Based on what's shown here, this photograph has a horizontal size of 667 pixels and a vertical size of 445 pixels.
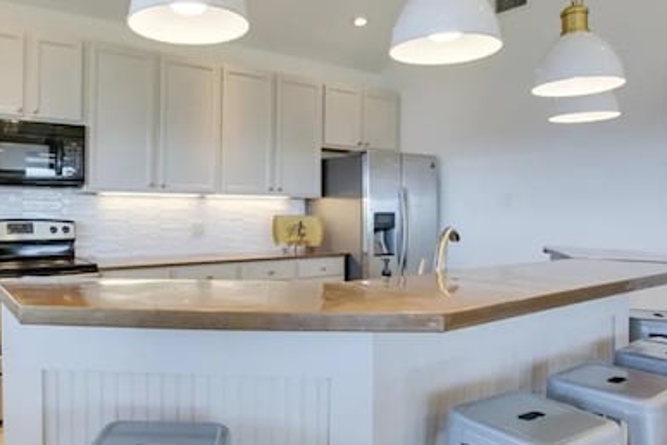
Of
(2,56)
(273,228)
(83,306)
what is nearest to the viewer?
(83,306)

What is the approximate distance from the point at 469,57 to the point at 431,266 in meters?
3.18

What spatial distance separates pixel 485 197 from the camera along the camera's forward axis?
478cm

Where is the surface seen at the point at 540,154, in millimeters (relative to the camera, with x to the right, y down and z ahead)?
(1574, -535, 4412)

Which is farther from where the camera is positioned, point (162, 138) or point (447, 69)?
point (447, 69)

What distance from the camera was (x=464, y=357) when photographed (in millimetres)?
1626

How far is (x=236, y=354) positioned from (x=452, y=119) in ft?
13.4

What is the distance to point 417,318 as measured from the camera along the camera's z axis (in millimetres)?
1208

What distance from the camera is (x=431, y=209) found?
493 cm

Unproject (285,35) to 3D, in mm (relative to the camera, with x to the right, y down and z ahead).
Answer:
(-430, -1602, 4504)

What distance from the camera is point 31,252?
329 cm

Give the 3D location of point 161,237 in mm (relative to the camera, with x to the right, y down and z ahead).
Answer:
(-1364, 114, 4024)

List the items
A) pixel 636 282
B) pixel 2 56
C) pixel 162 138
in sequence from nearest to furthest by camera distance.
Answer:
pixel 636 282 → pixel 2 56 → pixel 162 138

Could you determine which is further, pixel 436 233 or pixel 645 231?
pixel 436 233

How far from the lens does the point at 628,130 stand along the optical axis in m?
3.93

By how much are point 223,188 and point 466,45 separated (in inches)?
102

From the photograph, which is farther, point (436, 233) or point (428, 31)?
point (436, 233)

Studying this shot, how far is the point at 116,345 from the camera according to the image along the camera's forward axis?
131 cm

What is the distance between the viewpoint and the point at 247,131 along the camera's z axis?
166 inches

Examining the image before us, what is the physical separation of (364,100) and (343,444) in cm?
406

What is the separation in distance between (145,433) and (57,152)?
2642mm

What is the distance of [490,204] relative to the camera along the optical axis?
475 cm

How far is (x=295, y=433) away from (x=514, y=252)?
358cm
